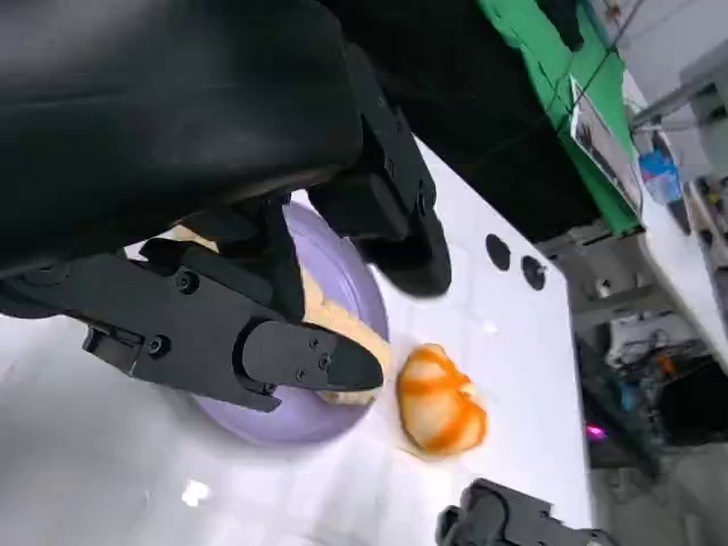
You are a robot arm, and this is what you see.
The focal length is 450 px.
How far from the camera would you say pixel [398, 380] is?
=> Its depth is about 39.5 cm.
I'd like the distance from the camera to pixel [554, 76].
=> That's 83.2 cm.
Estimate the distance from the camera to pixel [415, 357].
=> Roughly 40.2 cm from the viewpoint.
What's the depth to pixel [190, 495]?
=> 25.5 cm, roughly.
Can you tell me which is farther away, pixel [614, 110] or pixel [547, 474]?
=> Pixel [614, 110].
what depth is pixel [673, 58] at
=> 165.4 cm from the camera.
Distance of pixel [614, 110] relative to pixel [415, 357]?
=> roughly 98.7 cm
